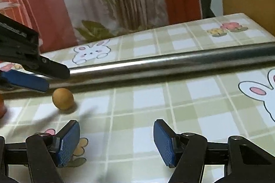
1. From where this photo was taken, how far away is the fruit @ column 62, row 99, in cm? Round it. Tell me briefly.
Approximately 26 centimetres.
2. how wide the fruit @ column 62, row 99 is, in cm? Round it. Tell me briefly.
3 centimetres
